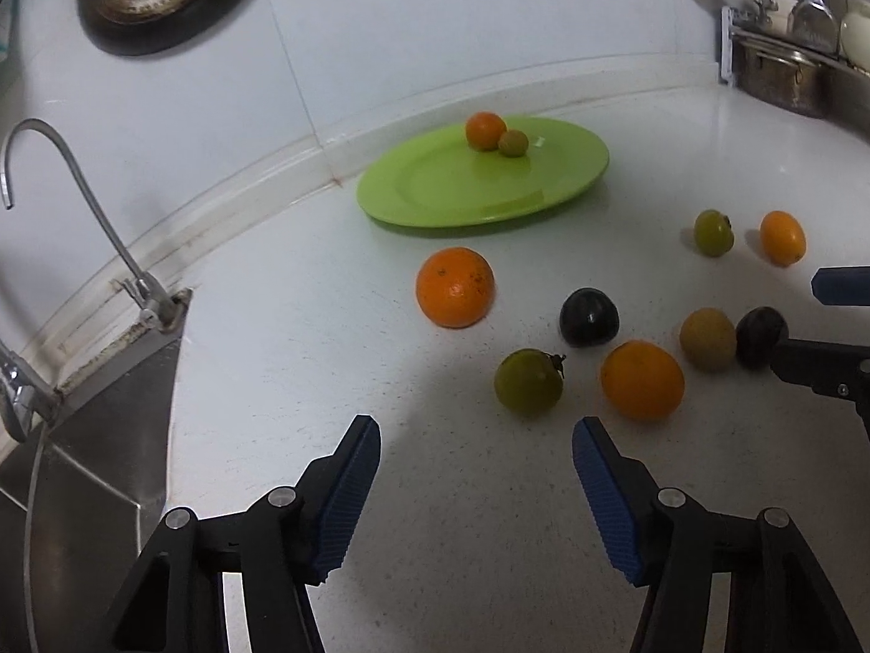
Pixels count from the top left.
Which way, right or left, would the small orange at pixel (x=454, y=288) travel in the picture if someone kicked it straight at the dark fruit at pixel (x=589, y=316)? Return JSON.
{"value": "right"}
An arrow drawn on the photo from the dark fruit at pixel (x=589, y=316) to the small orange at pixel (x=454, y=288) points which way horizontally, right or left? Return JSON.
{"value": "left"}
